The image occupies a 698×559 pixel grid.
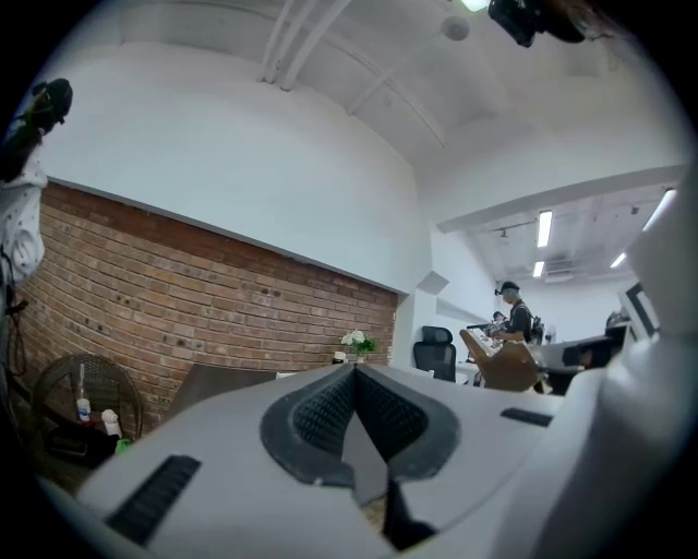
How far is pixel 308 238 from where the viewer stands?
0.901 m

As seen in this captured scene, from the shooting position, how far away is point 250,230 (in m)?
0.714

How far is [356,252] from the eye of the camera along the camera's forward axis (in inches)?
43.28

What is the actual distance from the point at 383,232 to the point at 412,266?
0.443 metres

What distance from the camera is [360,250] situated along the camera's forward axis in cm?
112.8

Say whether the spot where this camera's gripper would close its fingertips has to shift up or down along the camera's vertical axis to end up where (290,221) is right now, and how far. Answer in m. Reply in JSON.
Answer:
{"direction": "up", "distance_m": 0.376}

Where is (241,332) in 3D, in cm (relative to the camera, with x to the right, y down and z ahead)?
(-57.8, 27.8, 75.3)

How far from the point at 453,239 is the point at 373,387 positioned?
2.796m

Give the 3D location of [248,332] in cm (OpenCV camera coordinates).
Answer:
(-55.0, 28.2, 77.3)

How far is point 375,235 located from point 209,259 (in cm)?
109.5

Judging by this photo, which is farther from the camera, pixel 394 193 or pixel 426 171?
pixel 426 171

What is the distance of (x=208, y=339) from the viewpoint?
2.121 feet

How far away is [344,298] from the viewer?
3.842ft

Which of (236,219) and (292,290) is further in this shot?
(292,290)

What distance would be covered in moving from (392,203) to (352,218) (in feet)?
1.853

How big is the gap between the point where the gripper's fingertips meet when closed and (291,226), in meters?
0.879

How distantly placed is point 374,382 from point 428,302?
1602mm

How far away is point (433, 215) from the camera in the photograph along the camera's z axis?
1537mm

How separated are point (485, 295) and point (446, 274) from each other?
3167 millimetres

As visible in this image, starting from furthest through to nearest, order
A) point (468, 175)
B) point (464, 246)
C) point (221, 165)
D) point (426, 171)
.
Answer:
point (464, 246), point (426, 171), point (468, 175), point (221, 165)

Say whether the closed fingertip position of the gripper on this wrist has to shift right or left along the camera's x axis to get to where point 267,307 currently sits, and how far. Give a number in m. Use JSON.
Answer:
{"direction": "left", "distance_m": 0.474}

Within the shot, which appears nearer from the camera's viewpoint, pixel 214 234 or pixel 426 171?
pixel 214 234

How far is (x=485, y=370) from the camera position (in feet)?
0.527

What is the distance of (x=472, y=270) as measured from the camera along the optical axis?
2831 millimetres

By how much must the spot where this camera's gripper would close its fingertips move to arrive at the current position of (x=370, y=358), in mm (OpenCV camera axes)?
(145, 584, 1138)

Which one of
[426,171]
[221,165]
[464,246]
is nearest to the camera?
[221,165]

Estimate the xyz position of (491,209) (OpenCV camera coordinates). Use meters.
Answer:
(1.193, -0.604, 1.088)
